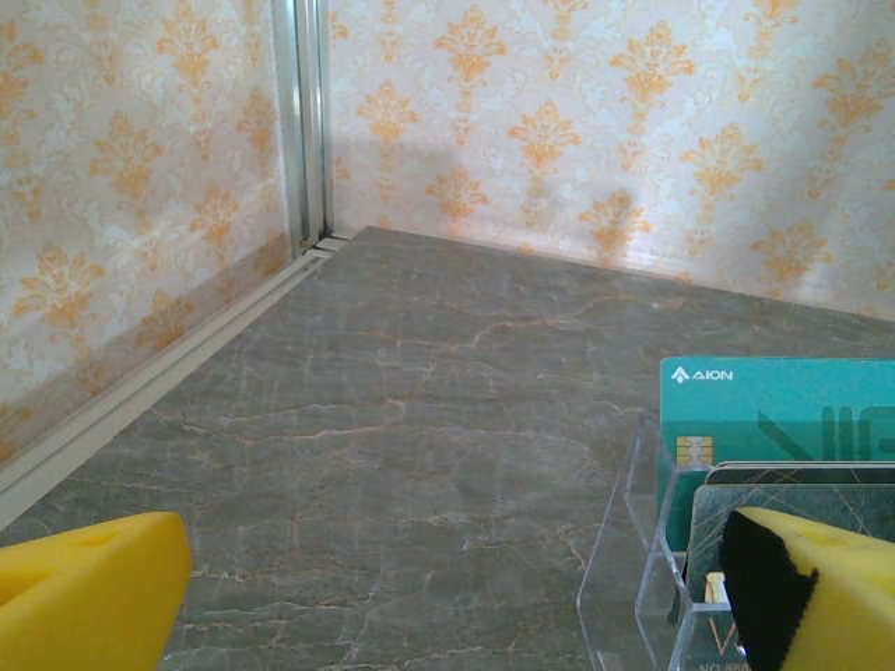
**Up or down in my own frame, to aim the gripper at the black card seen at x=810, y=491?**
Down.

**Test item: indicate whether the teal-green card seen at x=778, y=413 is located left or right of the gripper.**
Right.

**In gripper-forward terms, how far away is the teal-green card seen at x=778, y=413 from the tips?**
0.064 m.

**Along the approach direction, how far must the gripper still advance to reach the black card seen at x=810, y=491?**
0.042 m.

